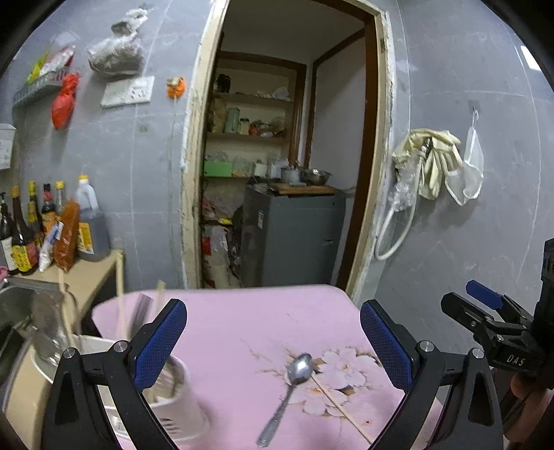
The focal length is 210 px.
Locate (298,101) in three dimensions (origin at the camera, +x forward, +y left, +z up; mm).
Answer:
(1633, -229, 1271)

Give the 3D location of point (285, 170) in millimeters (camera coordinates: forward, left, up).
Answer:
(1362, -77, 474)

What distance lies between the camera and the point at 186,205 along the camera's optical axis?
1.983 feet

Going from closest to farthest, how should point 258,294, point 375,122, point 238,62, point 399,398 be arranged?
point 399,398 → point 258,294 → point 375,122 → point 238,62

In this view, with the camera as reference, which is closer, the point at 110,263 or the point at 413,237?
the point at 110,263

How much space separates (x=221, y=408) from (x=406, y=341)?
258mm

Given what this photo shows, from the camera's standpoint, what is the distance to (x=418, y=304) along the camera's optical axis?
0.687m

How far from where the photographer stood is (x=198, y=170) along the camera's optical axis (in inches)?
24.19

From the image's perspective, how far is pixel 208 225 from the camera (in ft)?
5.522

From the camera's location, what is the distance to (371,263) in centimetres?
88.1

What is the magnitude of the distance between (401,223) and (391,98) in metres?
0.536

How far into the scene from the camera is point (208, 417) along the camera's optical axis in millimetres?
190

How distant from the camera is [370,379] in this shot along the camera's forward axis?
0.264m

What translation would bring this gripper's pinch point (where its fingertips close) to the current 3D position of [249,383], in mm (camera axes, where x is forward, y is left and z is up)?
(126, 34, -168)

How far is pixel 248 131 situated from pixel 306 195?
3.399 feet

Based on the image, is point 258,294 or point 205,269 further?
point 205,269

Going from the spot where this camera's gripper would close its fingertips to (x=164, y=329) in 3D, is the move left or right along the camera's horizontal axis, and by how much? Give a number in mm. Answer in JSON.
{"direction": "left", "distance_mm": 48}

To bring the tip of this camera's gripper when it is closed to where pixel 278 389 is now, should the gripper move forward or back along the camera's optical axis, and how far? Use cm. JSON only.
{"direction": "forward", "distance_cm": 12.1}

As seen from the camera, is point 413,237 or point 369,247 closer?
point 413,237

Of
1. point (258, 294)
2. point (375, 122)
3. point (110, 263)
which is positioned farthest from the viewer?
point (375, 122)

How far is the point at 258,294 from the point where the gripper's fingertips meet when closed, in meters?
0.315

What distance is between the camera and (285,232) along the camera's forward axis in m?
1.121

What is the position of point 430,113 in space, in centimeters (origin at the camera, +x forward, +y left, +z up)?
(56.1, -62.6, 51.1)

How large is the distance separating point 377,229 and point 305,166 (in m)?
1.134

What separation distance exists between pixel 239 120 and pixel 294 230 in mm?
1220

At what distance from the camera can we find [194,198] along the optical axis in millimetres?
619

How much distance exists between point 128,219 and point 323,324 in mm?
613
